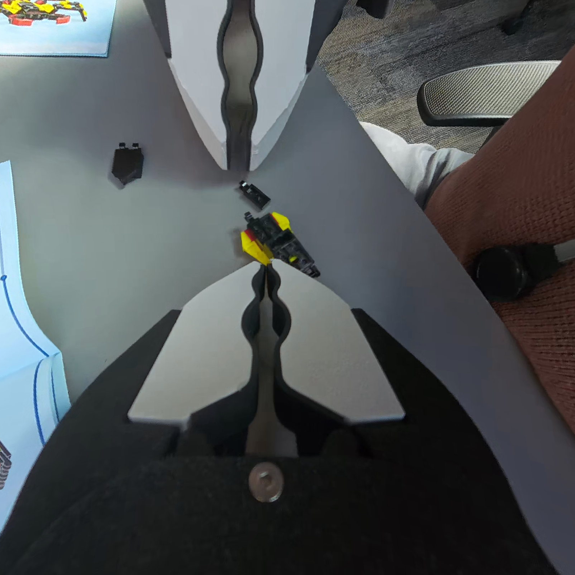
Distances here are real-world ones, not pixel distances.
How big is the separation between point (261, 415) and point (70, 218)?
0.516ft

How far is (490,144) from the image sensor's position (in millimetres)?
222

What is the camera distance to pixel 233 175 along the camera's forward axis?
18.2 cm

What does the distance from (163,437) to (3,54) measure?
0.290 m

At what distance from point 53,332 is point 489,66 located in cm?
54.5

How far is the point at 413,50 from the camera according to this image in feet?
4.148

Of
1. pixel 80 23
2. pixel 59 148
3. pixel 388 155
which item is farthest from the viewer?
pixel 388 155

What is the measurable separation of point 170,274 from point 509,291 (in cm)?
18.5

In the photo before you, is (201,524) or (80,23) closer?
(201,524)

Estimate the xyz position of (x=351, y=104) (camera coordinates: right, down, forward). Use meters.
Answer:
(0.245, -0.720, 1.146)

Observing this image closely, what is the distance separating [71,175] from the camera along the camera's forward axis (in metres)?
0.169

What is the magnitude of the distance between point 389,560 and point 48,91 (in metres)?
0.283

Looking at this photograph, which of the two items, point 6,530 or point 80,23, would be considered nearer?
point 6,530

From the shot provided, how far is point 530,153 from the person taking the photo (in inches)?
6.75

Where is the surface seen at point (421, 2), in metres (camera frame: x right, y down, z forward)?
(0.609, -1.314, 1.355)

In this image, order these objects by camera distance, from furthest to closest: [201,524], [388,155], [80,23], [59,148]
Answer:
1. [388,155]
2. [80,23]
3. [59,148]
4. [201,524]

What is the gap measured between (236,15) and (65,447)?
295 mm

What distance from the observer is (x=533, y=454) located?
157 mm

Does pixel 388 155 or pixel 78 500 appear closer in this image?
pixel 78 500

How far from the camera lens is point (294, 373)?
0.074m

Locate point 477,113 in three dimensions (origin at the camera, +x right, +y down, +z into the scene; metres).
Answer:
(0.229, -0.213, 0.365)

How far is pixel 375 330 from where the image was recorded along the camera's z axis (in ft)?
0.292

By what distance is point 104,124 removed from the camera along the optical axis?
0.181 m
